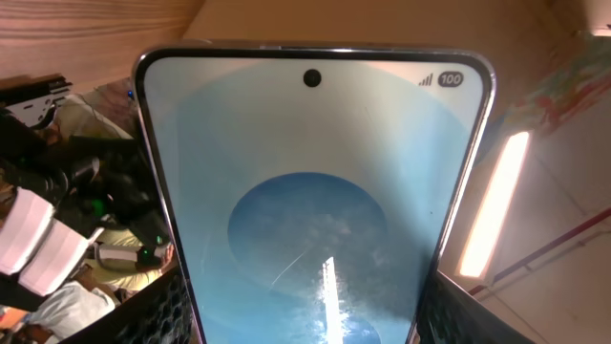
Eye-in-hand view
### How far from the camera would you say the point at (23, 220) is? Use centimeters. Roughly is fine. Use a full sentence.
In this image, the depth of the point at (23, 220) is roughly 42 cm.

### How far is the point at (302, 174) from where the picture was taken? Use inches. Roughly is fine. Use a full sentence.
Measured from the camera, the point at (302, 174) is 3 in away.

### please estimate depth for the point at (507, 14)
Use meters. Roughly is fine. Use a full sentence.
The estimated depth of the point at (507, 14) from the camera is 0.75 m.

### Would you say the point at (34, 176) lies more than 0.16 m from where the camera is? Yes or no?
yes

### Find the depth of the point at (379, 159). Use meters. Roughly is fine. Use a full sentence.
From where the picture was taken, the point at (379, 159) is about 0.07 m away.

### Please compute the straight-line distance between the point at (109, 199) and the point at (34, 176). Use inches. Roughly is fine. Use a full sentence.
The 3D distance between the point at (109, 199) and the point at (34, 176) comes to 3 in.

